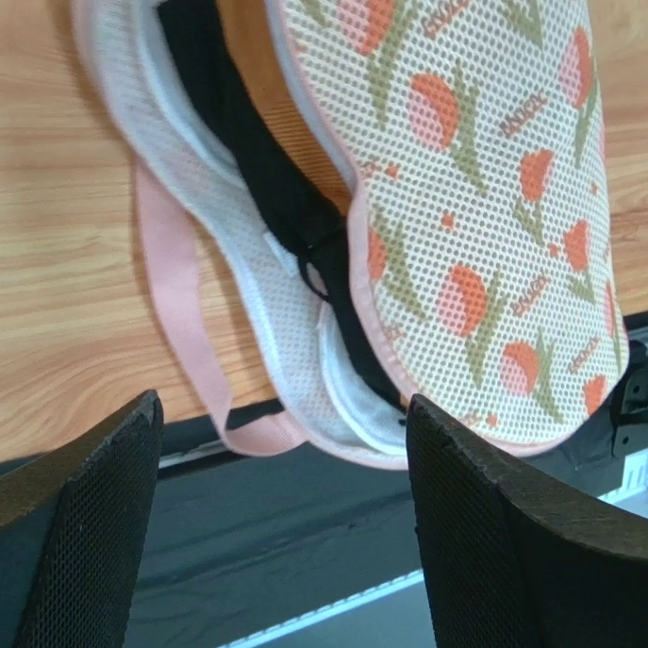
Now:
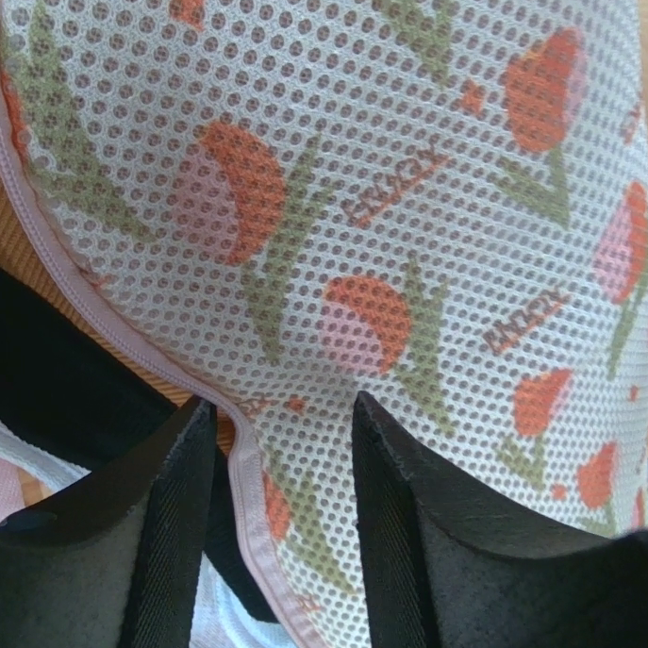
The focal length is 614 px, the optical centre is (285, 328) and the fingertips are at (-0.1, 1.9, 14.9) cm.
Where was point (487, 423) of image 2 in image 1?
[505, 186]
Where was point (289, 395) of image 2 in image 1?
[388, 162]
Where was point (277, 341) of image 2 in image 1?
[384, 113]
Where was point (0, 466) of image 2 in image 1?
[187, 227]
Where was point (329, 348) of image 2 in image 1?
[413, 124]
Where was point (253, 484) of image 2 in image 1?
[362, 237]
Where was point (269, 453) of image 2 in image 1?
[375, 210]
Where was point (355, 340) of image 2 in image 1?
[427, 120]
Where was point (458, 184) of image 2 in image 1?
[482, 12]
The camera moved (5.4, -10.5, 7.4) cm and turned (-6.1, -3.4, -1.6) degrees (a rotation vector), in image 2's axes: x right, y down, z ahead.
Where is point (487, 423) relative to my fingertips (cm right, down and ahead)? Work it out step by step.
Same point in image 1: (505, 186)
Lens distortion: small
Corrected for the turn = (505, 186) rotated by (6.1, 3.4, 1.6) degrees = (560, 118)
Parallax in y = 118 - 423 = -305 px
Pixels from centre = 118 - 328 = -210 px
Depth = (focal length * move down - pixels from centre * move ahead) / parallax = (614 * (-10.5) - (-210) * 7.4) / (-305) = (-6447 - (-1554)) / (-305) = -4893 / (-305) = 16.0 cm
Right of the camera = (x - centre x) * depth / focal length = (487 - 285) * 16.0 / 614 = 5.3 cm
Down from the camera = (y - centre y) * depth / focal length = (423 - 328) * 16.0 / 614 = 2.5 cm
Offset = (right, down, depth) - fingertips = (5.3, 2.5, 16.0) - (-0.1, 1.9, 14.9) = (5.4, 0.6, 1.1) cm
Would closing now pinch that exact spot? no
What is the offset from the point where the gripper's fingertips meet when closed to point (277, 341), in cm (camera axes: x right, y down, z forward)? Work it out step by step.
Same point in image 1: (384, 113)
Lens distortion: small
Corrected for the turn = (384, 113) rotated by (6.1, 3.4, 1.6) degrees = (434, 37)
Parallax in y = 37 - 341 = -304 px
Pixels from centre = 37 - 328 = -291 px
Depth = (focal length * move down - pixels from centre * move ahead) / parallax = (614 * (-10.5) - (-291) * 7.4) / (-304) = (-6447 - (-2153.4)) / (-304) = -4293.6 / (-304) = 14.1 cm
Right of the camera = (x - centre x) * depth / focal length = (277 - 285) * 14.1 / 614 = -0.2 cm
Down from the camera = (y - centre y) * depth / focal length = (341 - 328) * 14.1 / 614 = 0.3 cm
Offset = (right, down, depth) - fingertips = (-0.2, 0.3, 14.1) - (-0.1, 1.9, 14.9) = (-0.1, -1.6, -0.8) cm
Would closing now pinch that exact spot? maybe
